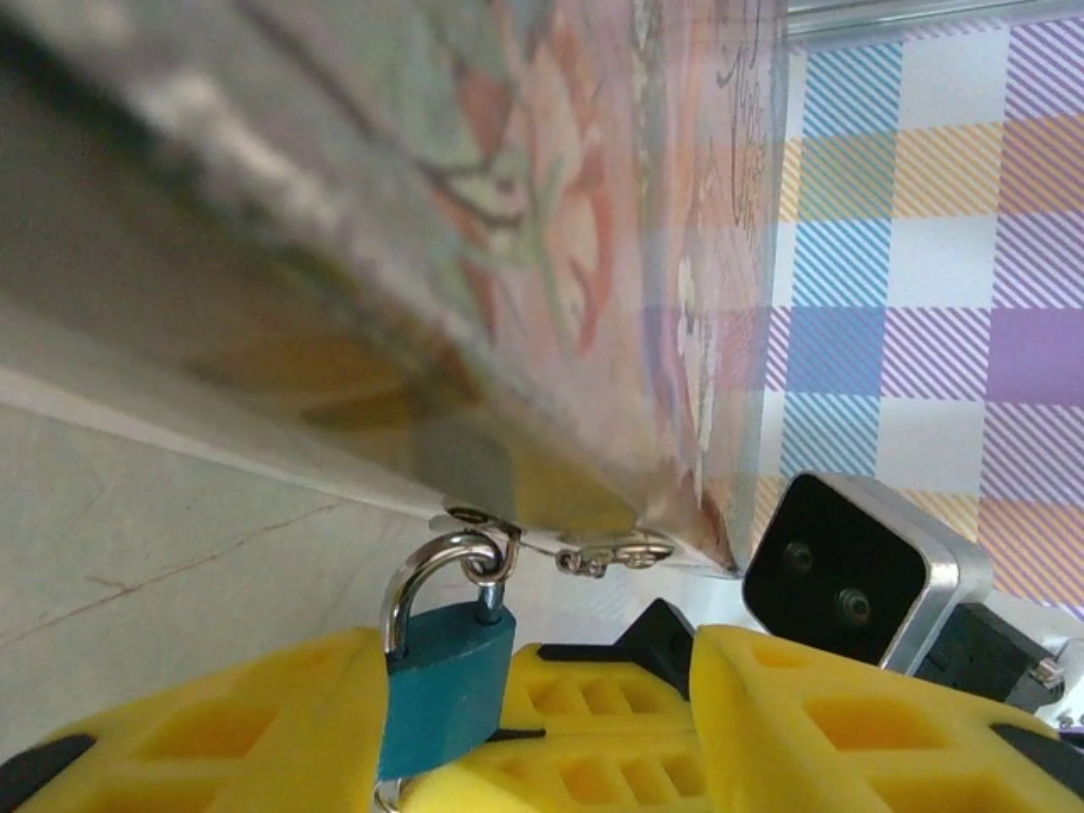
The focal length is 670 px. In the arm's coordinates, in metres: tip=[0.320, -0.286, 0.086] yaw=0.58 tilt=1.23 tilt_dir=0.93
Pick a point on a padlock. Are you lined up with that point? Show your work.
Padlock: pixel (449, 652)
Where the gripper would land if lowered straight down: (411, 637)
Gap right in the picture: about 0.003 m
Gap up in the picture: about -0.003 m
Picture right, in the arm's axes = (cos(yaw), sin(yaw)) = (cos(0.58), sin(0.58)) = (0.836, 0.548)
Picture up, in the arm's axes = (-sin(yaw), cos(yaw)) = (-0.548, 0.836)
Move = gap right * picture right + gap up * picture up = 0.003 * (0.836, 0.548) + (-0.003) * (-0.548, 0.836) = (0.004, -0.001) m
Goal = tip + move = (0.320, -0.286) + (0.004, -0.001) = (0.324, -0.287) m
Distance to move = sqrt(0.004^2 + (-0.001)^2) = 0.004 m
Lined up (within 0.02 m)? 0.004 < 0.02, so yes
